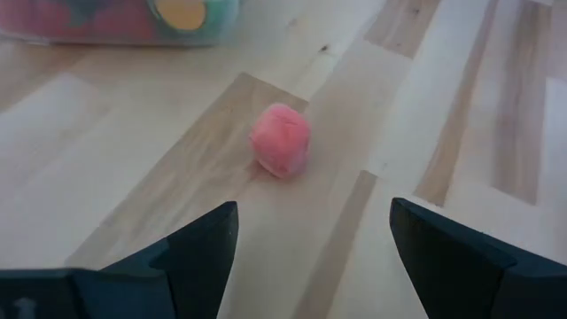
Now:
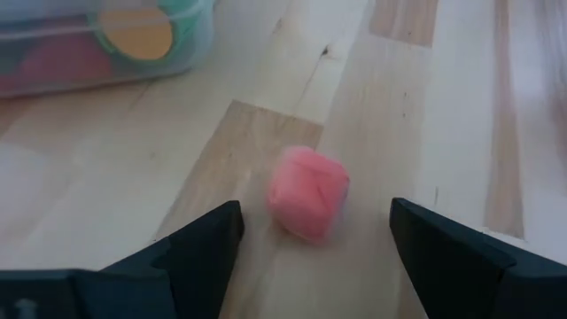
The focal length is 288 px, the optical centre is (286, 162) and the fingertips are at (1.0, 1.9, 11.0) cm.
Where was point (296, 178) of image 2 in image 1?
[271, 124]
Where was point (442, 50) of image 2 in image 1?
[422, 63]
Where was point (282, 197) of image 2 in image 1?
[259, 135]
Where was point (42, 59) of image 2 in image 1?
[107, 17]
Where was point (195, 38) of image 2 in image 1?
[222, 19]
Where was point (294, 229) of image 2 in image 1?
[264, 163]
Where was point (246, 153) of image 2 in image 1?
[244, 111]
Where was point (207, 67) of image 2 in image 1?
[228, 45]
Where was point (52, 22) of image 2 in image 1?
out of view
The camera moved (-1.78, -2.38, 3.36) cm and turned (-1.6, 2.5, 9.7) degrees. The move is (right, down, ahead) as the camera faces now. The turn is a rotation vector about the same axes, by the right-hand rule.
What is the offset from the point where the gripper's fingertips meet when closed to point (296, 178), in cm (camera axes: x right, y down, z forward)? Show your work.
Same point in image 1: (271, 124)
Lens distortion: small
Corrected for the turn = (271, 124) rotated by (1.6, -2.5, -9.7) degrees = (251, 120)
Disparity in y = 120 - 178 = -58 px
Pixels from centre = 120 - 162 = -42 px
Depth = (focal length * move down - pixels from centre * move ahead) / disparity = (288 * (-2.38) - (-42) * 3.36) / (-58) = (-685.44 - (-141.12)) / (-58) = -544.32 / (-58) = 9.4 cm
Right of the camera = (x - centre x) * depth / focal length = (296 - 286) * 9.4 / 288 = 0.3 cm
Down from the camera = (y - centre y) * depth / focal length = (178 - 162) * 9.4 / 288 = 0.5 cm
Offset = (right, down, depth) - fingertips = (0.3, 0.5, 9.4) - (1.0, 1.9, 11.0) = (-0.7, -1.4, -1.6) cm
Between the fingers? no
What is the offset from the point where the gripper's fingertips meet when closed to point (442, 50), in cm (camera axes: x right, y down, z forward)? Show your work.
Same point in image 1: (422, 63)
Lens distortion: small
Corrected for the turn = (422, 63) rotated by (1.6, -2.5, -9.7) degrees = (389, 35)
Disparity in x = 389 - 442 = -53 px
Pixels from centre = 389 - 286 = 103 px
Depth = (focal length * move right - pixels from centre * move ahead) / disparity = (288 * (-1.78) - 103 * 3.36) / (-53) = (-512.64 - 346.08) / (-53) = -858.72 / (-53) = 16.2 cm
Right of the camera = (x - centre x) * depth / focal length = (442 - 286) * 16.2 / 288 = 8.8 cm
Down from the camera = (y - centre y) * depth / focal length = (50 - 162) * 16.2 / 288 = -6.3 cm
Offset = (right, down, depth) - fingertips = (8.8, -6.3, 16.2) - (1.0, 1.9, 11.0) = (7.8, -8.2, 5.2) cm
Between the fingers? no
